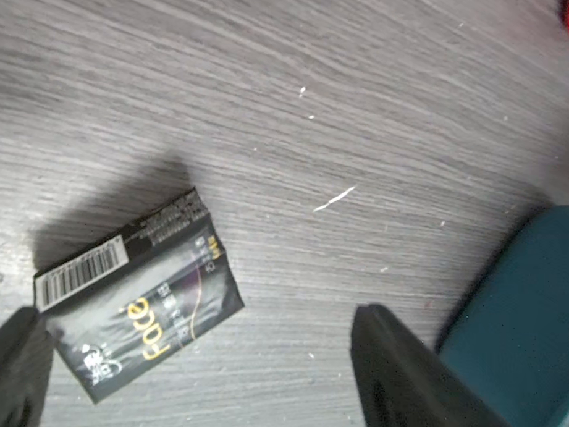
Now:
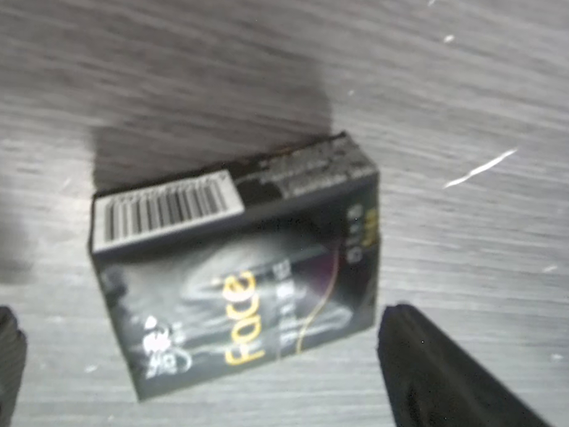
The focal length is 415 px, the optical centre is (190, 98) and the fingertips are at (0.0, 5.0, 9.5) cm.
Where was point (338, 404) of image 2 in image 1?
[247, 381]
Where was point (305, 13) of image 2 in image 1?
[228, 100]
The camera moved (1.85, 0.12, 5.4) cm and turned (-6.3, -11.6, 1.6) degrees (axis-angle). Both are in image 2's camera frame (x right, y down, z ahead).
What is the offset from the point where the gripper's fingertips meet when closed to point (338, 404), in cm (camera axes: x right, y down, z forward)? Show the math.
Same point in image 1: (247, 381)
Lens distortion: small
With the camera's turn undone = (247, 381) rotated by (6.3, 11.6, -1.6) degrees = (337, 328)
Parallax in y = 328 - 404 = -76 px
Pixels from centre = 328 - 98 = 230 px
Depth = (focal length × move down - pixels from centre × move ahead) / parallax = (415 × 0.12 - 230 × 5.4) / (-76) = (49.8 - 1242) / (-76) = -1192.2 / (-76) = 15.7 cm
Right of the camera ≈ 5.6 cm
Down from the camera ≈ 10.9 cm
Offset = (right, down, depth) - fingertips = (5.6, 10.9, 15.7) - (0.0, 5.0, 9.5) = (5.6, 5.9, 6.2) cm
Between the fingers? no
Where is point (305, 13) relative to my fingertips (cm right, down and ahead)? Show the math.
Same point in image 1: (228, 100)
Lens distortion: small, but non-square pixels can throw off triangulation
Depth by eye ≈ 9.3 cm
Right of the camera = (x - centre x) × depth / focal length = (305 - 190) × 9.3 / 415 = 2.6 cm
Down from the camera = (y - centre y) × depth / focal length = (13 - 98) × 9.3 / 415 = -1.9 cm
Offset = (right, down, depth) - fingertips = (2.6, -1.9, 9.3) - (0.0, 5.0, 9.5) = (2.6, -6.9, -0.2) cm
Between the fingers? no
